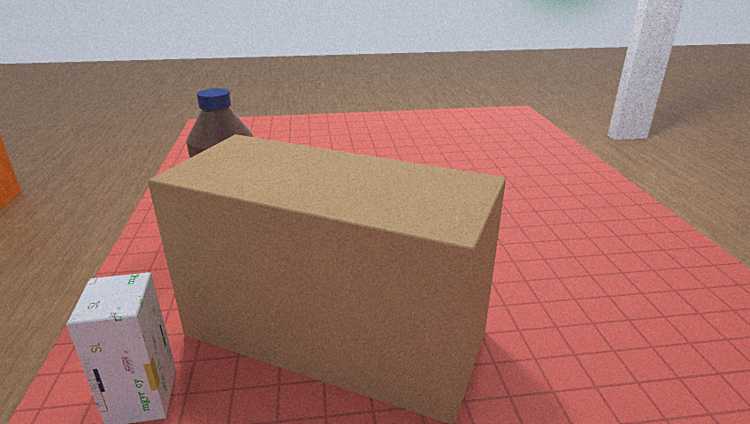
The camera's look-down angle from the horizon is 29°.
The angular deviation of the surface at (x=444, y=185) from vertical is 90°.
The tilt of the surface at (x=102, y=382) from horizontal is 90°.
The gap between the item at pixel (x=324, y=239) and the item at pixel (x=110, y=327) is 1.2 in.
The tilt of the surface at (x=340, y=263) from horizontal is 90°.
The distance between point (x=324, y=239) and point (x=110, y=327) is 5.2 in.
